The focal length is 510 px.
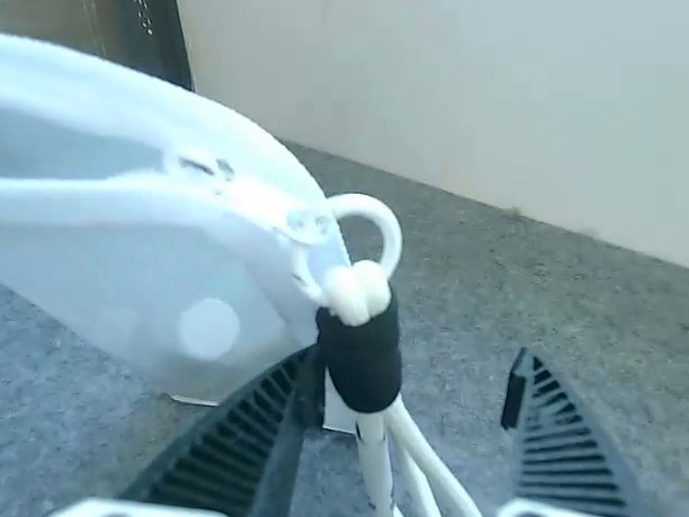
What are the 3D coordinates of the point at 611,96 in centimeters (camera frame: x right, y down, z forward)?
(19.5, -11.8, 36.5)

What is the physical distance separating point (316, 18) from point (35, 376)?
16.10 inches

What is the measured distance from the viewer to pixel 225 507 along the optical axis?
0.262ft

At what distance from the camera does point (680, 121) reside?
0.342 metres

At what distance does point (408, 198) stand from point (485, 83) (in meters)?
0.121

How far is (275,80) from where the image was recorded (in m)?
0.597

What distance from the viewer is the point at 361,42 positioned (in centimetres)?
49.5

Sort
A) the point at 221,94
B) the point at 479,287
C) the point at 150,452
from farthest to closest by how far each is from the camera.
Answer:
the point at 221,94
the point at 479,287
the point at 150,452

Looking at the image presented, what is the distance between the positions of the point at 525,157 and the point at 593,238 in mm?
88

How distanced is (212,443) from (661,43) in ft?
1.245

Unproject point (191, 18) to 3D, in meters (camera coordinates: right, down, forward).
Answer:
(-0.192, -0.302, 0.653)

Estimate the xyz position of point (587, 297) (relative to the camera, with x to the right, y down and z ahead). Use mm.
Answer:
(169, 27, 348)

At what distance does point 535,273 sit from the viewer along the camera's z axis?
1.229 ft

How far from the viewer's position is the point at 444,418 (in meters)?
0.267

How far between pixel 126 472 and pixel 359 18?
42.3 centimetres

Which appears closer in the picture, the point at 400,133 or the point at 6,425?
the point at 6,425

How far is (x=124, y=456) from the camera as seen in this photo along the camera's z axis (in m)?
0.255

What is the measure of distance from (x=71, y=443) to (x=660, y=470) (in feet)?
0.956

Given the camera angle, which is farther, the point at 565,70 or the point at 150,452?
the point at 565,70

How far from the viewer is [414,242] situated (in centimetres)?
41.4

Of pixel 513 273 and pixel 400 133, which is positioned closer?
pixel 513 273

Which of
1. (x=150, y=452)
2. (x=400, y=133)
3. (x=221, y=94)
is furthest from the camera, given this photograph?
(x=221, y=94)

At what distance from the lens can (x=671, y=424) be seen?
0.851 feet
